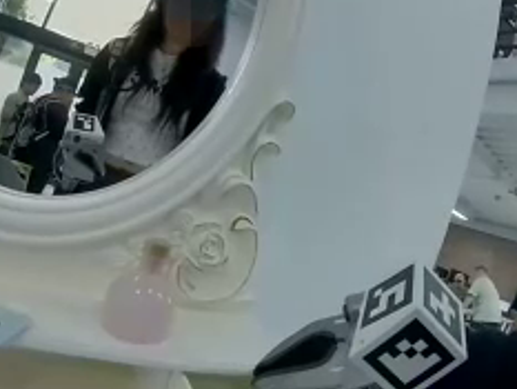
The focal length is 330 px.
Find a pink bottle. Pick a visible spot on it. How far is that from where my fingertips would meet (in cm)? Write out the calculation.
Where the fingertips would meet: pixel (277, 382), depth ≈ 11.0 cm
Pink bottle: pixel (136, 314), depth ≈ 32.9 cm
Ahead = object depth − fingertip depth = 32.9 − 11.0 = 21.9 cm
Right of the fingertips ≈ -13.0 cm
Down from the fingertips ≈ 3.5 cm
Straight-line distance = √(ahead² + right² + down²) = √(21.9² + (-13.0)² + 3.5²) = 25.7 cm
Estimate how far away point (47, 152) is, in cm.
35.4
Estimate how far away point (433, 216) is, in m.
0.767
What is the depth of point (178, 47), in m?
0.394
